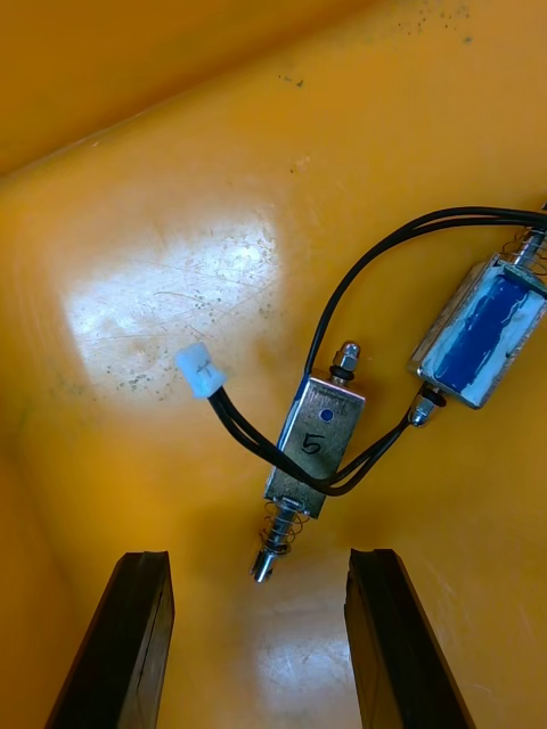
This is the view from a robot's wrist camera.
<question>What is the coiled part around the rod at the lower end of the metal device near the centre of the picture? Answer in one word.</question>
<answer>Spring</answer>
<question>Compared with pixel <290, 101>, is the white plug seen at <201, 369> farther from the camera?</question>
<answer>no</answer>
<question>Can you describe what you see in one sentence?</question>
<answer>Two small metal devices with spring-loaded rods and black wires, one of them with a blue patch on its side, lie in a scuffed orange-yellow container, with a white connector on the wires and two dark gripper fingers at the bottom of the view.</answer>
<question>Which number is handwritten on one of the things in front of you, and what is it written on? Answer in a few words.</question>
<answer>A 5, on a metal block</answer>
<question>Depth estimate for pixel <441, 442>, please.</question>
<answer>11 cm</answer>
